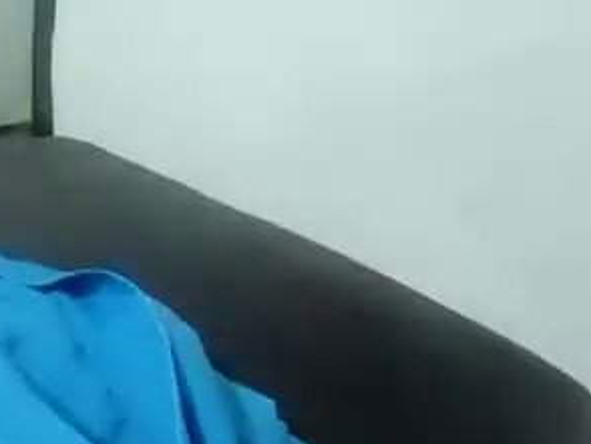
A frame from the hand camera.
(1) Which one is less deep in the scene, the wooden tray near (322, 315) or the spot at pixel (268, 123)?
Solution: I don't see a wooden tray.
(2) Would you say the spot at pixel (525, 288) sits under 10 inches away from the camera? (yes/no)
Solution: no
(3) Point to the pale wall, then give the depth in inches.
Solution: (455, 51), 16 inches
(4) how far away is the spot at pixel (372, 201) from the spot at pixel (563, 177)
Roughly is fine.
Solution: 9 inches
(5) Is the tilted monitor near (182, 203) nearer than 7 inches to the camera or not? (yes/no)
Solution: I don't see the tilted monitor anywhere in the frame.
